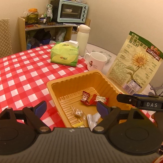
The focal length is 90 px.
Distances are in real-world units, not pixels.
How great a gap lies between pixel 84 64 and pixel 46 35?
95.9 centimetres

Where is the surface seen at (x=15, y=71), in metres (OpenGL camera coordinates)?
(-0.302, 0.046, -0.350)

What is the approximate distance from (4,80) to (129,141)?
436 millimetres

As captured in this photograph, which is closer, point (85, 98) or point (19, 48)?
point (85, 98)

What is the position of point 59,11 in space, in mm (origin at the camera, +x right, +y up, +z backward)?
(-232, 826, -847)

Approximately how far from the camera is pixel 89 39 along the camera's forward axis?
1.298 m

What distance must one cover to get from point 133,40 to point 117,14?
2.585 ft

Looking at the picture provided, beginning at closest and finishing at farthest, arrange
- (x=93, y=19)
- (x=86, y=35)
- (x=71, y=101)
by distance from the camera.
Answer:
(x=71, y=101), (x=86, y=35), (x=93, y=19)

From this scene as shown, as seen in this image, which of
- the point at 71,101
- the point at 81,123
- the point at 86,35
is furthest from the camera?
the point at 86,35

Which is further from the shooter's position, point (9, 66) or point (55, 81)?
point (9, 66)

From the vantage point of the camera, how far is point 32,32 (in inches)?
41.01

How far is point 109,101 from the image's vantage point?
332mm

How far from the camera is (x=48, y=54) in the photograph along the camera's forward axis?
1.652 feet

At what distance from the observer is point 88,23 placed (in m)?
1.163

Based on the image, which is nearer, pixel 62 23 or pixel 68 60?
pixel 68 60

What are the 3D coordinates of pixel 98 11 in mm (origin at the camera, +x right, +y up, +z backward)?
(249, 919, -964)

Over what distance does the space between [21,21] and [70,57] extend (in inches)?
32.00

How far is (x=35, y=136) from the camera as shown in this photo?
0.049 meters

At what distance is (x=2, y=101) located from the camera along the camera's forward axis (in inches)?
9.35

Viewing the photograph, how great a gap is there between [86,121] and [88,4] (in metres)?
1.408

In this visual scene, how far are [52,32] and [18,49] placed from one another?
0.564m

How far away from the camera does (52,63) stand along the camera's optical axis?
1.451ft

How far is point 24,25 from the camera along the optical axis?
63.1cm
